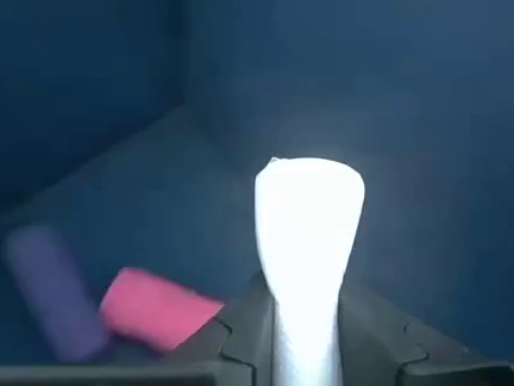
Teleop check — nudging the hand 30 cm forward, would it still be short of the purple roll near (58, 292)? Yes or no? No
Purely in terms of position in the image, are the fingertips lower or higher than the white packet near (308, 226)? Lower
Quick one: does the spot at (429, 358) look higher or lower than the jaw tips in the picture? Lower
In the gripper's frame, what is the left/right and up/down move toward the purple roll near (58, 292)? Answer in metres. Left 0.155 m, then down 0.091 m
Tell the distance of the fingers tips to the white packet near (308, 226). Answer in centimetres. 2.2 cm
